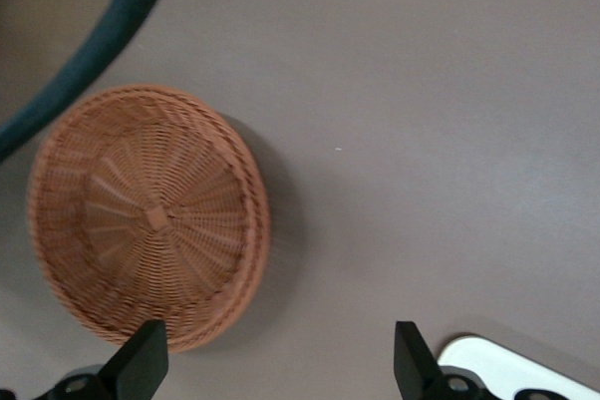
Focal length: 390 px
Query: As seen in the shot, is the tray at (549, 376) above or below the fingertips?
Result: In the shot, the tray at (549, 376) is below the fingertips.
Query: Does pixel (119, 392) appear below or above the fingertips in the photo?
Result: Pixel (119, 392) appears below the fingertips in the photo.
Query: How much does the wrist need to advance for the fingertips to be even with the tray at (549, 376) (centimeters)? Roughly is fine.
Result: The tray at (549, 376): 20 centimeters.
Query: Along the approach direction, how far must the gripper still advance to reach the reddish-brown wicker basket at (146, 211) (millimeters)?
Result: 295 millimeters forward.
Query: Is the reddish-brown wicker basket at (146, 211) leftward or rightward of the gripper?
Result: Easy: left.
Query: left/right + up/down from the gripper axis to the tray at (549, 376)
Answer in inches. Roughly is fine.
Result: You'd move 10 inches right and 6 inches down.
